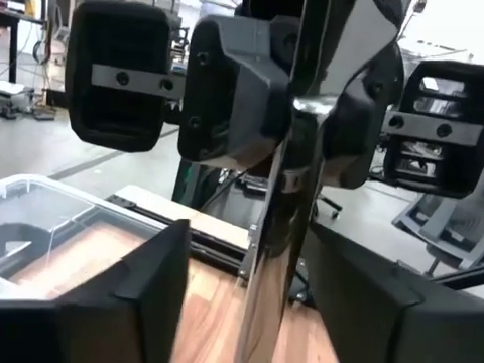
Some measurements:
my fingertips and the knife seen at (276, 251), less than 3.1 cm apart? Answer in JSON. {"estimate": true}
